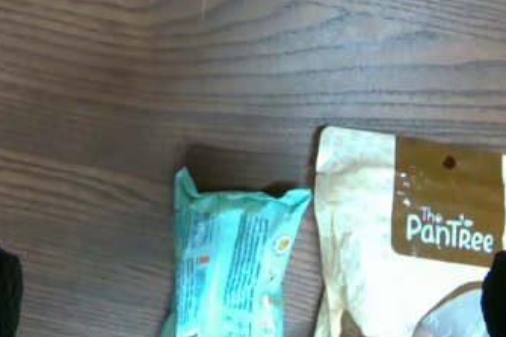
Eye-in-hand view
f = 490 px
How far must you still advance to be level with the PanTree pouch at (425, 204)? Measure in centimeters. Approximately 15.0 centimeters
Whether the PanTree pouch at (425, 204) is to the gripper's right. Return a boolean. True
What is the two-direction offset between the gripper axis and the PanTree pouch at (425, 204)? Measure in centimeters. Right by 10.0 centimeters, down by 10.1 centimeters
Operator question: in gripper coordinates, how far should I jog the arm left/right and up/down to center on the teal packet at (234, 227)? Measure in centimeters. Left by 0.7 centimeters, down by 10.8 centimeters
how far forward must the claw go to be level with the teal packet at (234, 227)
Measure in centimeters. Approximately 13.8 centimeters
